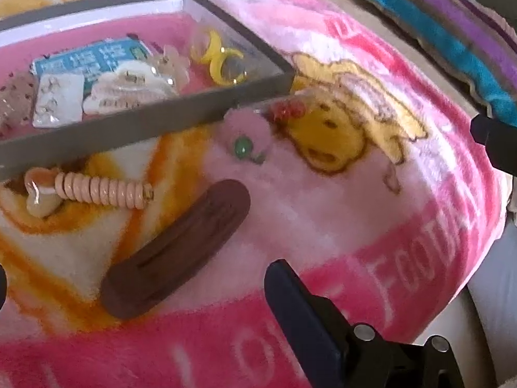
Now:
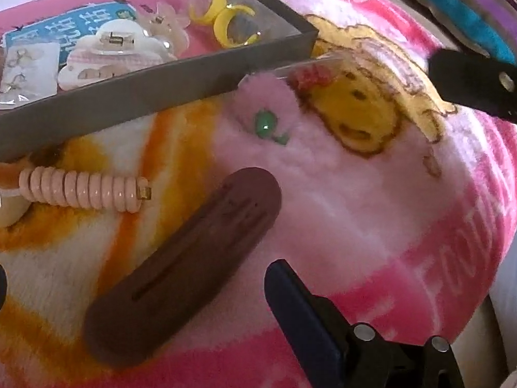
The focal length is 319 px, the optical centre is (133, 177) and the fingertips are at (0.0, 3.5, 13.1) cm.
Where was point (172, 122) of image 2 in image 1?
[172, 145]
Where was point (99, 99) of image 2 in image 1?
[115, 125]
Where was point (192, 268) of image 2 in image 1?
[181, 250]
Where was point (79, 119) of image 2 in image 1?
[100, 139]
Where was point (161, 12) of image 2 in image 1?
[167, 54]
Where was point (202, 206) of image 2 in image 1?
[191, 206]
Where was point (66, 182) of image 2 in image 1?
[91, 185]
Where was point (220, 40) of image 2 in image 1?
[214, 78]
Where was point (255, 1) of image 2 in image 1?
[247, 42]
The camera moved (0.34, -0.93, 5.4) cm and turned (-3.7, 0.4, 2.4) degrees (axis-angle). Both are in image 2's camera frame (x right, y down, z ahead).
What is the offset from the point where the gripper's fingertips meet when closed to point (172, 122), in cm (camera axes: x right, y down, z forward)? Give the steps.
In image 1: (172, 145)
Lens distortion: small
Without the rotation = (172, 145) rotated by (3.7, -0.4, -2.4) degrees = (168, 122)
Disparity in x = 168 − 172 = -4 px, too small to triangulate
Depth by eye ≈ 18.6 cm
Right of the camera = (x − centre x) × depth / focal length = (172 − 133) × 18.6 / 319 = 2.3 cm
Down from the camera = (y − centre y) × depth / focal length = (122 − 177) × 18.6 / 319 = -3.2 cm
From the fingertips = (right, down, depth) − fingertips = (2.3, -3.2, 18.6) − (0.0, 3.5, 13.1) = (2.3, -6.7, 5.5) cm
Between the fingers? no
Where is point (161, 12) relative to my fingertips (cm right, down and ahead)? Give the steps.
In image 1: (167, 54)
Lens distortion: too large to triangulate
Depth by eye ≈ 21.1 cm
Right of the camera ≈ 2.0 cm
Down from the camera ≈ -12.1 cm
From the fingertips = (right, down, depth) − fingertips = (2.0, -12.1, 21.1) − (0.0, 3.5, 13.1) = (2.0, -15.6, 8.0) cm
Between the fingers? no
